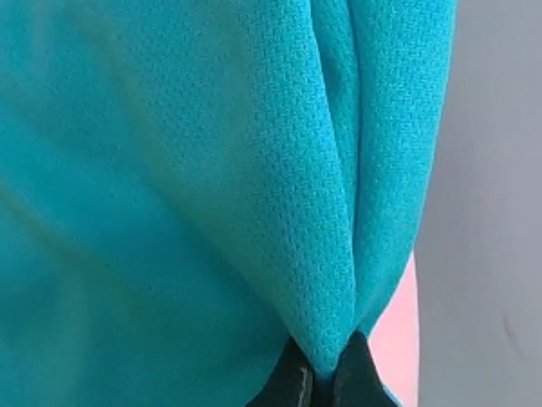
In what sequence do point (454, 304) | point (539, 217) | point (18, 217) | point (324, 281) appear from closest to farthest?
1. point (324, 281)
2. point (18, 217)
3. point (539, 217)
4. point (454, 304)

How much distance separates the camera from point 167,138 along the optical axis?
0.452ft

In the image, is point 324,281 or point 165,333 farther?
point 165,333

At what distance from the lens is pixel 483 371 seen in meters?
0.47

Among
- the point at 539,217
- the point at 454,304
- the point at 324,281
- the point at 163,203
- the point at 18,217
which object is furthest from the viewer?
the point at 454,304

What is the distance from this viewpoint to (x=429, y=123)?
0.13 m

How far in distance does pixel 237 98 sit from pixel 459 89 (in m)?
0.39

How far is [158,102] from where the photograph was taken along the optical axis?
0.14m

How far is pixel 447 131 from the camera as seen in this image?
19.36 inches

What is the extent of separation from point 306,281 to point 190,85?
0.04 metres

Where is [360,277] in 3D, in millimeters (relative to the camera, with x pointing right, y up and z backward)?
(16, -13, -125)

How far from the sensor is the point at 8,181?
0.17 m

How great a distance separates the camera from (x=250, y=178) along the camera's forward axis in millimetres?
121

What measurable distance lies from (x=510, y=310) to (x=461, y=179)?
3.76 inches

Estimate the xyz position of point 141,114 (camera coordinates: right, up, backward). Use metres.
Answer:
(-0.024, 0.017, -0.142)

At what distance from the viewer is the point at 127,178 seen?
0.493 feet

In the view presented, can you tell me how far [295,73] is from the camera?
0.12 m

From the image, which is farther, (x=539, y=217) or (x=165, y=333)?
(x=539, y=217)

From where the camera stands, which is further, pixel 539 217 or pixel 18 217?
pixel 539 217

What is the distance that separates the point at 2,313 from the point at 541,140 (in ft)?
1.16

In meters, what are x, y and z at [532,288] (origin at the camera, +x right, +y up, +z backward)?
(0.169, -0.055, -0.440)

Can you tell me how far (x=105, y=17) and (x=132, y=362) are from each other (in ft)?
0.23

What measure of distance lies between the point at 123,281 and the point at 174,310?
0.01m
